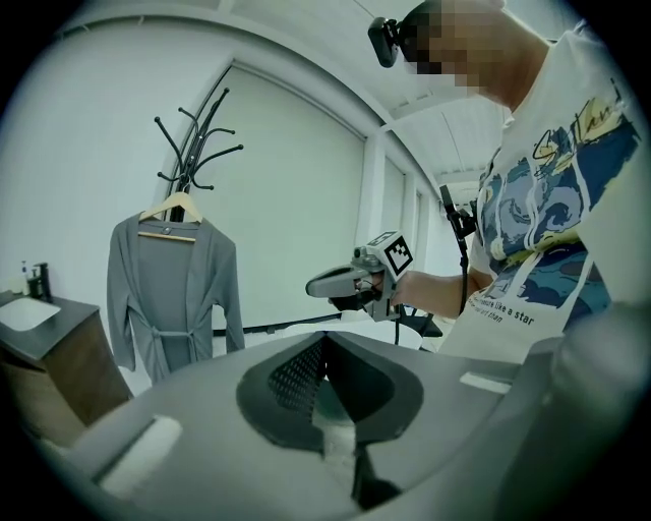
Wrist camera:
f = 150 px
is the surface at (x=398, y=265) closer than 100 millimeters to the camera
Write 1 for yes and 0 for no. 0
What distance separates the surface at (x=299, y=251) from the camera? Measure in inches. 45.9 inches
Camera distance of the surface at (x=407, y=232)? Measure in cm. 202.9 centimeters
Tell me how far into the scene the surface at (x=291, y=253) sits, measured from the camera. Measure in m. 1.126 meters
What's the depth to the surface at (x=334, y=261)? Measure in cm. 139.5 centimeters
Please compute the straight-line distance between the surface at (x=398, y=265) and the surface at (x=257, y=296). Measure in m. 1.019 meters
